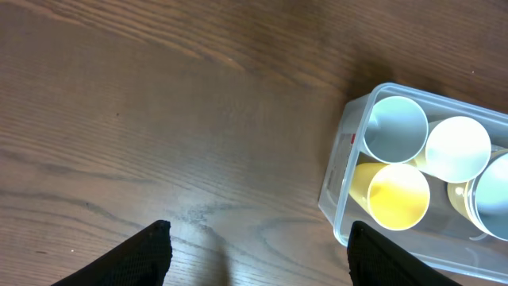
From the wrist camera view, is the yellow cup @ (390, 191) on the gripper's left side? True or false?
False
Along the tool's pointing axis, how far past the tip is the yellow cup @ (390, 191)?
0.192 metres
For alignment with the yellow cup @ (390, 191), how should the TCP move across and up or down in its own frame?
Right 0.170 metres; down 0.123 metres
